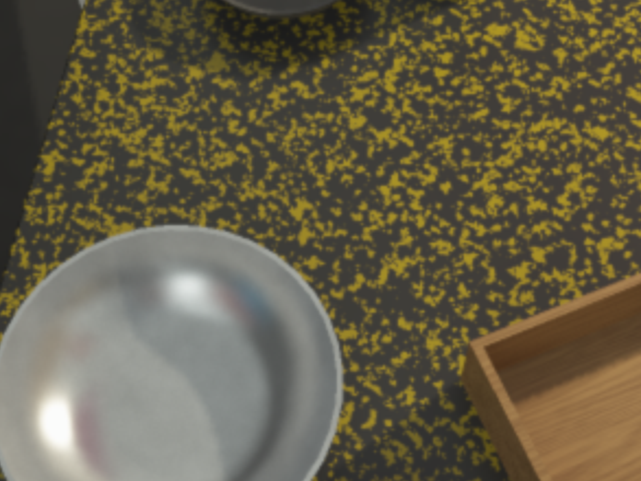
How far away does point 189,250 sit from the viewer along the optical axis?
63.8 centimetres

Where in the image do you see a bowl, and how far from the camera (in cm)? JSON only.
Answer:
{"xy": [165, 394], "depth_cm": 63.1}

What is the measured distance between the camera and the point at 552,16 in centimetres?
74.9

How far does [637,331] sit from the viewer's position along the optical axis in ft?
2.110

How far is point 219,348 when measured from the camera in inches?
25.30
